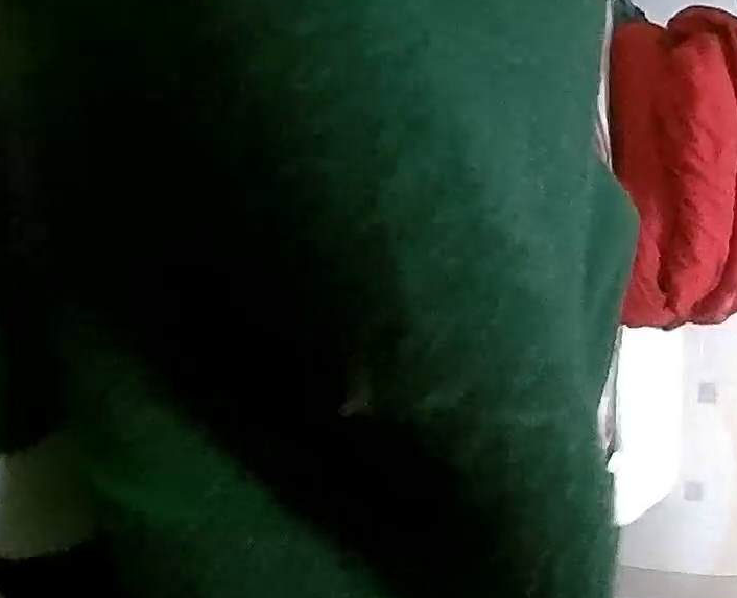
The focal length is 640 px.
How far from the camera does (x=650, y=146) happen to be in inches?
43.87

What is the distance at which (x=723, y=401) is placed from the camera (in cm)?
175.9

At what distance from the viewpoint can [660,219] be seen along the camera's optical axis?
1.111 m

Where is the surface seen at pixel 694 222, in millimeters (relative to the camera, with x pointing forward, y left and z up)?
(1069, -602, 141)

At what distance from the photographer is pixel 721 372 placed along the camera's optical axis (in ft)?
5.803

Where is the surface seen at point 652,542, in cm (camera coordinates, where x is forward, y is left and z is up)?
(180.5, -92.4, -76.1)

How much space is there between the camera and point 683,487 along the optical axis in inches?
70.32

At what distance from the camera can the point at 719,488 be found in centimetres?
173.8

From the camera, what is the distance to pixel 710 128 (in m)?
1.041

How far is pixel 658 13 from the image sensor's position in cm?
196.6

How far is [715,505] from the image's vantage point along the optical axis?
1.737m
